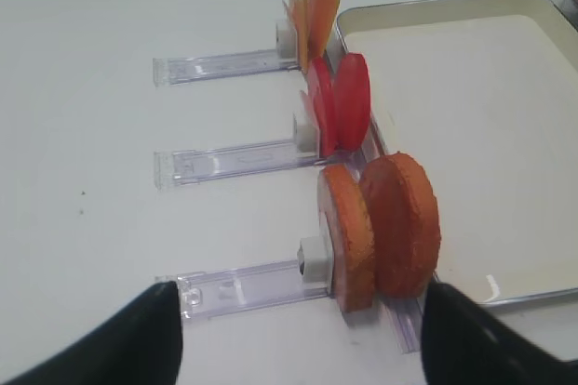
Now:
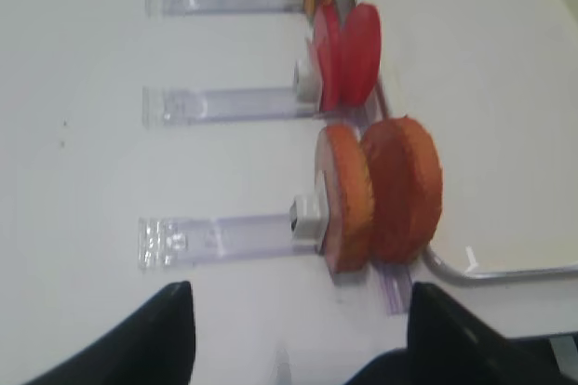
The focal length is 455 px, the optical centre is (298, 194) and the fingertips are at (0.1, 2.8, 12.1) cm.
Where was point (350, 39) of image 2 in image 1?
[341, 86]
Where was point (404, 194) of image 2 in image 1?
[403, 226]
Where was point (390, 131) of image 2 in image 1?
[384, 167]
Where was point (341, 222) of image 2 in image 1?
[344, 258]
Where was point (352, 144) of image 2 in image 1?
[348, 181]
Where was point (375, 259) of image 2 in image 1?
[385, 296]
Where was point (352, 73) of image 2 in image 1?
[345, 117]
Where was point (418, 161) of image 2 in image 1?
[413, 192]
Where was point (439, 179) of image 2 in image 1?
[435, 207]
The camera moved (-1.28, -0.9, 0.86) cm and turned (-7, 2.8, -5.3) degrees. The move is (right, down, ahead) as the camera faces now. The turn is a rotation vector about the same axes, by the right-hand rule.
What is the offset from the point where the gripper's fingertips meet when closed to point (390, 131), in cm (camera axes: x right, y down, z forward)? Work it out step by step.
In image 1: (384, 167)
Lens distortion: small
With the camera's turn undone = (384, 167) rotated by (7, -2.8, 5.3) degrees = (367, 118)
Disparity in x = 367 − 390 = -23 px
Pixels from centre = 367 − 298 = 69 px
Depth = (focal length × move right − pixels from centre × move ahead) / disparity = (455 × (-1.28) − 69 × 0.86) / (-23) = (-582.4 − 59.34) / (-23) = -641.74 / (-23) = 27.9 cm
Right of the camera = (x − centre x) × depth / focal length = (390 − 298) × 27.9 / 455 = 5.6 cm
Down from the camera = (y − centre y) × depth / focal length = (131 − 194) × 27.9 / 455 = -3.9 cm
From the fingertips = (right, down, depth) − fingertips = (5.6, -3.9, 27.9) − (0.1, 2.8, 12.1) = (5.5, -6.7, 15.8) cm
Would closing now pinch that exact spot? no
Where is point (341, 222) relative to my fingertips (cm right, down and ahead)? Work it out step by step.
In image 1: (344, 258)
Lens distortion: small
With the camera's turn undone = (344, 258) rotated by (7, -2.8, 5.3) degrees = (318, 205)
Disparity in x = 318 − 341 = -23 px
Pixels from centre = 318 − 298 = 20 px
Depth = (focal length × move right − pixels from centre × move ahead) / disparity = (455 × (-1.28) − 20 × 0.86) / (-23) = (-582.4 − 17.2) / (-23) = -599.6 / (-23) = 26.1 cm
Right of the camera = (x − centre x) × depth / focal length = (341 − 298) × 26.1 / 455 = 2.5 cm
Down from the camera = (y − centre y) × depth / focal length = (222 − 194) × 26.1 / 455 = 1.6 cm
From the fingertips = (right, down, depth) − fingertips = (2.5, 1.6, 26.1) − (0.1, 2.8, 12.1) = (2.4, -1.2, 14.0) cm
Would closing now pinch that exact spot? no
